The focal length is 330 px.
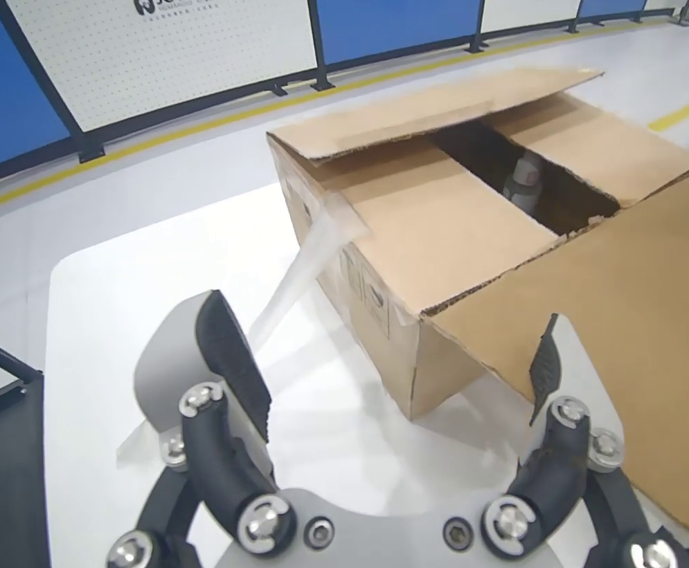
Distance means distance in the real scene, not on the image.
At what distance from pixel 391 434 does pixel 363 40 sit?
2.724m

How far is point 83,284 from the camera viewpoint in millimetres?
446

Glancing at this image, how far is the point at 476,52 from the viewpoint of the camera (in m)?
2.576

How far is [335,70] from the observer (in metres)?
2.366

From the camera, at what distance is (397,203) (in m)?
0.229

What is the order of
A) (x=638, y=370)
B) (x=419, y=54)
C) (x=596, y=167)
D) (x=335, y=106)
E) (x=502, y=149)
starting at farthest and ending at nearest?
(x=419, y=54) → (x=335, y=106) → (x=502, y=149) → (x=596, y=167) → (x=638, y=370)

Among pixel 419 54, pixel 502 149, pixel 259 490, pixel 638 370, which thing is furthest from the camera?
pixel 419 54

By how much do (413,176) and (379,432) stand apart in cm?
21.4

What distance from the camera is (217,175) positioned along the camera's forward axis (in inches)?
69.64

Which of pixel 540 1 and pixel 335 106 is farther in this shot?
pixel 540 1

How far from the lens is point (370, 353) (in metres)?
0.299

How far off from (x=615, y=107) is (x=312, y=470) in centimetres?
264.2

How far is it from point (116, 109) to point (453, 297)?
2.459m

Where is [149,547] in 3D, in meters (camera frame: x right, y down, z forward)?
(-0.039, 0.053, 0.065)

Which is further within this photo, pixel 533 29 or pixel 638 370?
pixel 533 29

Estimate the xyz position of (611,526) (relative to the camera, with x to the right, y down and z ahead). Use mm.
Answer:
(59, 55, 61)

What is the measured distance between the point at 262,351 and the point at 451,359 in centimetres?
20.2

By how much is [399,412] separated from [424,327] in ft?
0.477

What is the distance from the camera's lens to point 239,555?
0.057 meters

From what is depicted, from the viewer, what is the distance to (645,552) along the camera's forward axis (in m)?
0.051

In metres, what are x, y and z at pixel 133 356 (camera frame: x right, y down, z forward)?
(-0.220, 0.076, 0.364)

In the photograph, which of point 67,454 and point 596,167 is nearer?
point 596,167

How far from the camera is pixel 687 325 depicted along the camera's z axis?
134 millimetres
